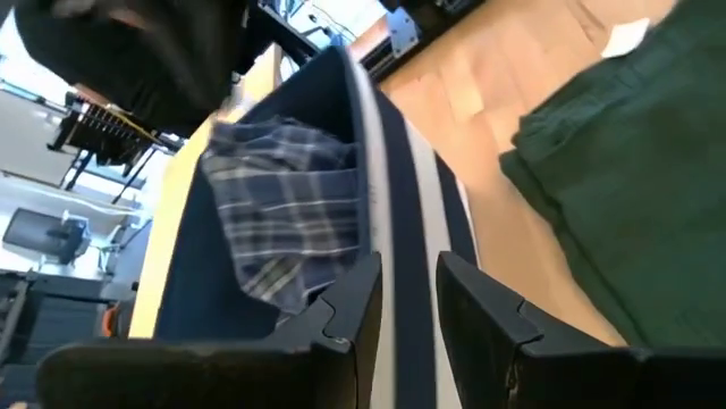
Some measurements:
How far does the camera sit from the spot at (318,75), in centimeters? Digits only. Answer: 33.9
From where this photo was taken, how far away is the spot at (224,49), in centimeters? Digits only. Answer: 21.2
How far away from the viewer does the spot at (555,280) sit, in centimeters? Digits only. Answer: 37.4
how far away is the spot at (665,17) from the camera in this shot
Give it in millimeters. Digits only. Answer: 347
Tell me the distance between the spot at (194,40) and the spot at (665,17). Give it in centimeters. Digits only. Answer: 41.7
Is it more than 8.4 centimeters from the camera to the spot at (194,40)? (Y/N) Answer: Y
